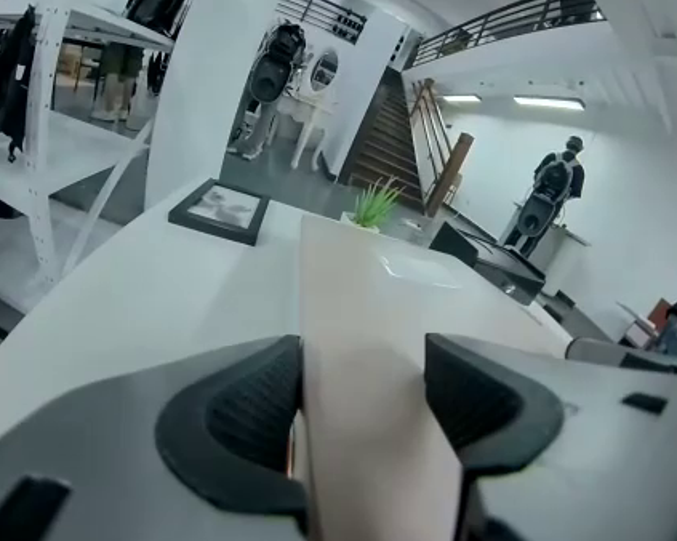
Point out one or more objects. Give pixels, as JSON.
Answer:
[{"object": "beige sheet", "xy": [357, 400]}]

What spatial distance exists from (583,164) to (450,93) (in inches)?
128.70

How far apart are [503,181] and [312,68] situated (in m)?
3.525

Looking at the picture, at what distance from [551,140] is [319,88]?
3567mm

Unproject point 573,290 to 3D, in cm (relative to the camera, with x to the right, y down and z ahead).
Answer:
(273.1, 38.3, 213.9)

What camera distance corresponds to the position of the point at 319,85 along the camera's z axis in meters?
2.750

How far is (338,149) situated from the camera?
2799mm

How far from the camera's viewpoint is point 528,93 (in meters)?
2.476

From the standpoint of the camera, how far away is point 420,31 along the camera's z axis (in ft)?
12.754

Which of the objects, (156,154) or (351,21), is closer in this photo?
(156,154)

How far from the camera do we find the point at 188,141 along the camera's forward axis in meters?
0.754

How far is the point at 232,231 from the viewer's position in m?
0.309

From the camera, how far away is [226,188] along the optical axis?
1.320 ft

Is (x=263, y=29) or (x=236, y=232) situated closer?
(x=236, y=232)

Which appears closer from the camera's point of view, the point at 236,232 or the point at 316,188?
the point at 236,232

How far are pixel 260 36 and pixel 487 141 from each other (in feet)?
14.684

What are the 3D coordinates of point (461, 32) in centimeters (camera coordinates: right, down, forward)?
(247.4, -478.6, 304.2)

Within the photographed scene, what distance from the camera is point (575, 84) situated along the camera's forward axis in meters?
1.685
